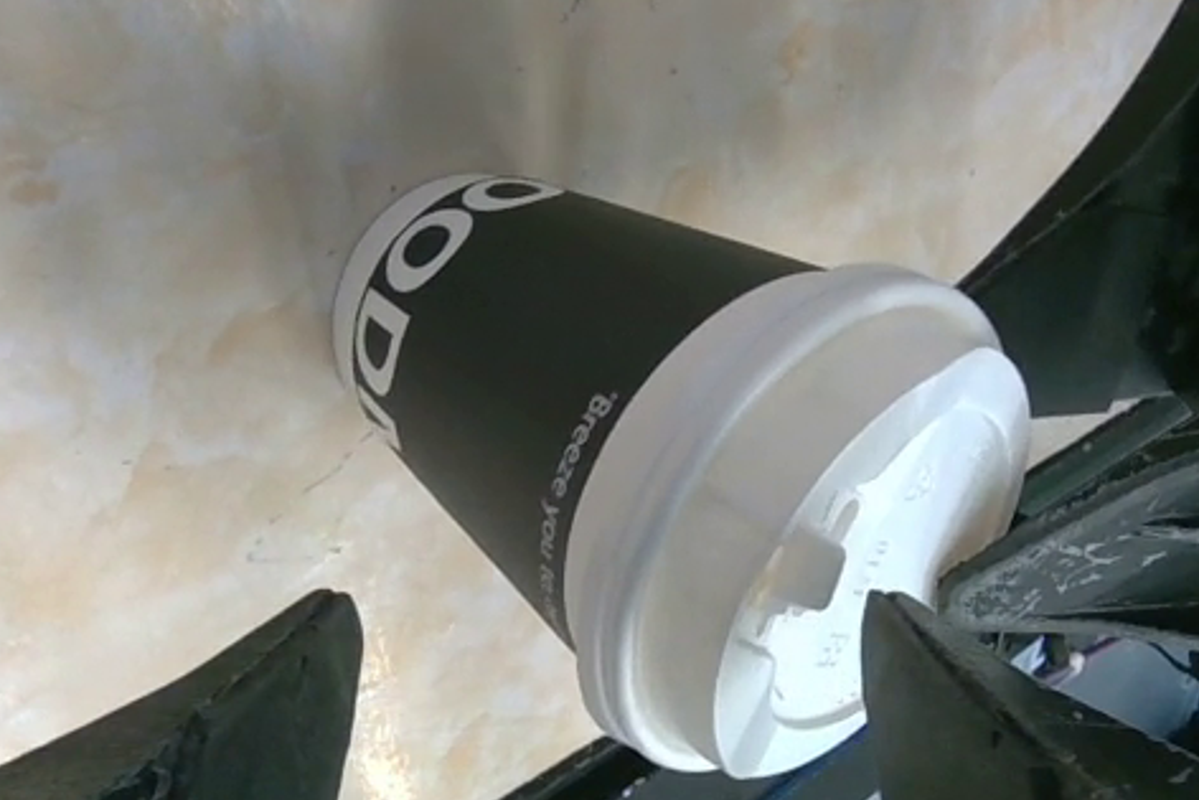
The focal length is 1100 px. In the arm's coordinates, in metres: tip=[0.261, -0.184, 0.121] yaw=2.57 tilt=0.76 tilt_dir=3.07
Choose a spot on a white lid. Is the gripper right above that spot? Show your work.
White lid: pixel (809, 466)
Where the gripper would land: (595, 614)
Offset right in the image ≈ 0.024 m
Offset up in the image ≈ 0.022 m
Image right, in the arm's axes = (cos(yaw), sin(yaw)) = (cos(2.57), sin(2.57)) = (-0.841, 0.541)
Image up, in the arm's axes = (-sin(yaw), cos(yaw)) = (-0.541, -0.841)
Move = offset right × image right + offset up × image up = 0.024 × (-0.841, 0.541) + 0.022 × (-0.541, -0.841) = (-0.032, -0.006) m
Target = tip + move = (0.261, -0.184) + (-0.032, -0.006) = (0.229, -0.190) m
Distance to move = √((-0.032)² + (-0.006)²) = 0.033 m
Lined up (within 0.02 m)? 0.033 ≥ 0.02, so no
